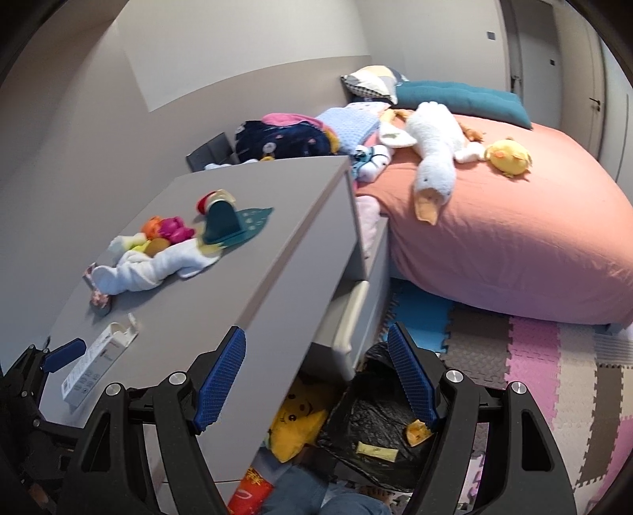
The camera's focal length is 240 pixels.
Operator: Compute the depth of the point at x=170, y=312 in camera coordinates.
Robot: 22.3 cm
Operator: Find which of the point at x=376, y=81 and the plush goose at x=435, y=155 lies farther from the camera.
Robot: the point at x=376, y=81
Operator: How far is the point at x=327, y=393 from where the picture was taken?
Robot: 74.3 cm
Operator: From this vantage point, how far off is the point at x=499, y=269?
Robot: 65.8 cm
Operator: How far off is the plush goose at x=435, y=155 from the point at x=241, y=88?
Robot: 72.7 cm
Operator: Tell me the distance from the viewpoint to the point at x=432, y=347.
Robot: 83.1 cm
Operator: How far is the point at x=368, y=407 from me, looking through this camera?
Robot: 71.2 cm
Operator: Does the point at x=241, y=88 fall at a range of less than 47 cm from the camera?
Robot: no
